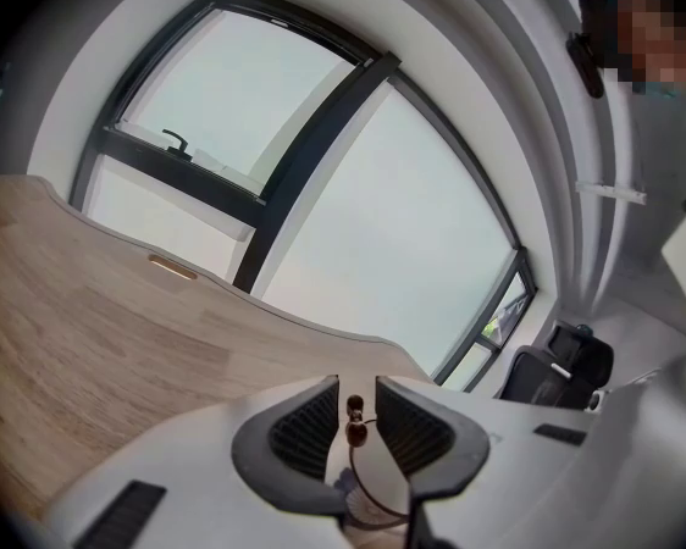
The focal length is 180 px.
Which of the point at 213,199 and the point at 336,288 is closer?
the point at 213,199

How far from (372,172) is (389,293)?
62.1cm

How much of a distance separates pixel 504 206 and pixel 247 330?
5.195 feet

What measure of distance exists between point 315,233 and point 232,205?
0.344 metres

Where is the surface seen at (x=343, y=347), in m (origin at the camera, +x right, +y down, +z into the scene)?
(0.000, 0.166, 0.402)

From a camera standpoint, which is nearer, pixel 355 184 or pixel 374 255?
pixel 355 184

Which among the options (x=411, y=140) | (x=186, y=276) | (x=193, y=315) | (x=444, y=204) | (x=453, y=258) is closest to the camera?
(x=193, y=315)

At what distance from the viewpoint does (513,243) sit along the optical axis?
1186 mm

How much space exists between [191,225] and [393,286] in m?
0.984

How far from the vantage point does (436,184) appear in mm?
874

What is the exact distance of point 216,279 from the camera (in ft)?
1.218

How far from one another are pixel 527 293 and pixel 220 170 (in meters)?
2.833

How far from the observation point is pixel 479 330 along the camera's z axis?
1.282m

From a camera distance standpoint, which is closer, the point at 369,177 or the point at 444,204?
the point at 369,177

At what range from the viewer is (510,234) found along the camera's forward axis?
111.7 cm

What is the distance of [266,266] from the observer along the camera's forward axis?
76.7 cm

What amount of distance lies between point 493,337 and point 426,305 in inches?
56.81

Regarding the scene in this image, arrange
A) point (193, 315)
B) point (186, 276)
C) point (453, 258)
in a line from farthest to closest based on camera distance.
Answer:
point (453, 258), point (186, 276), point (193, 315)

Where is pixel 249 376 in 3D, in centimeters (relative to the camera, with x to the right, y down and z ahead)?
(-12.1, 12.8, 20.4)

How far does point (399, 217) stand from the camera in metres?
0.874

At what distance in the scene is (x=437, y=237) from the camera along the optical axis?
0.973 m

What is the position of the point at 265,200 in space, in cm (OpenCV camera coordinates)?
(-27.5, -26.2, 61.5)

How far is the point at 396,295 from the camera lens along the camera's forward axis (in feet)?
3.309
